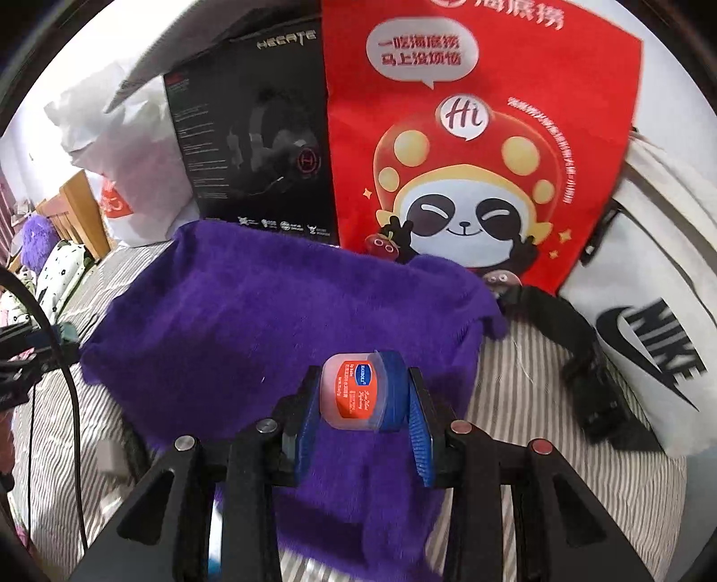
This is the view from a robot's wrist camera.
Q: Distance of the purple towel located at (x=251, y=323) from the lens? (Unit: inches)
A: 8.9 in.
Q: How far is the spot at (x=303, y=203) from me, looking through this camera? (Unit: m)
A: 0.264 m.
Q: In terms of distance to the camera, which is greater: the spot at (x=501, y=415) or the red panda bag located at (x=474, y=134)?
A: The spot at (x=501, y=415).
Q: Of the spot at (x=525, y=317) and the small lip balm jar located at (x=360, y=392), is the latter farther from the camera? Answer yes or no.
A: No.
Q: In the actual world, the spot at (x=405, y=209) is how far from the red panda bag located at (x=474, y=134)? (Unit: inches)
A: 3.3 in.
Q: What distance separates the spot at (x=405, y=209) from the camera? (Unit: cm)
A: 21.2 cm.
